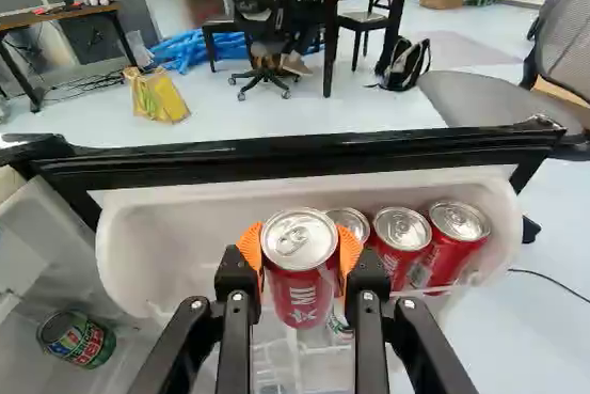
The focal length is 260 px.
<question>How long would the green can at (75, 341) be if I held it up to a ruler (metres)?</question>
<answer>0.120 metres.</answer>
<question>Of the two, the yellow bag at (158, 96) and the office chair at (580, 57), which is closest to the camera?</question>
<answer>The office chair.</answer>
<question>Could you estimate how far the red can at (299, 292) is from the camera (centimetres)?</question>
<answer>18.1 centimetres.</answer>
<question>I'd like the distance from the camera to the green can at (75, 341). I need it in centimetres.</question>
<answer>37.6 centimetres.</answer>
